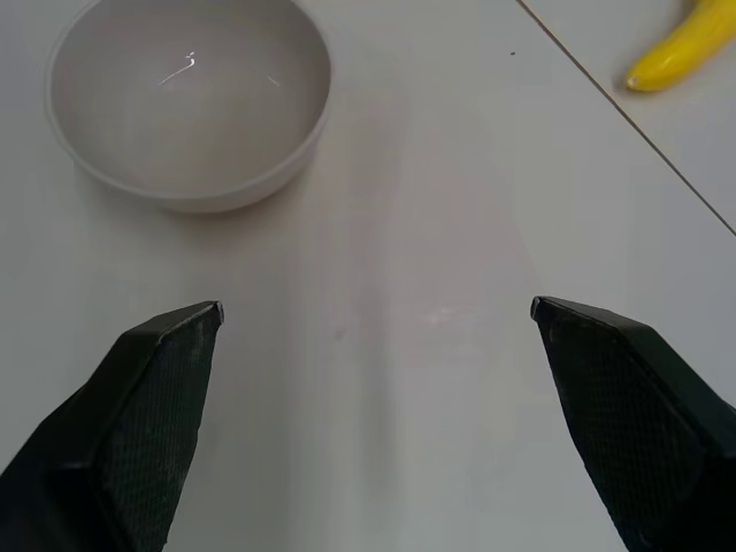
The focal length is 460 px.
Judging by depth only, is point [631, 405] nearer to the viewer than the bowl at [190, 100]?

yes

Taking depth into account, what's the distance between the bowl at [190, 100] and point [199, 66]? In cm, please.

approximately 1.9 cm

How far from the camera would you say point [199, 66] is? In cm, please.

approximately 24.6 cm

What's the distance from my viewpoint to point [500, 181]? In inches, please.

approximately 10.3 in

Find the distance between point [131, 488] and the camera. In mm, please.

approximately 63 mm

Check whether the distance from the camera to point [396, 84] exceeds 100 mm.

yes

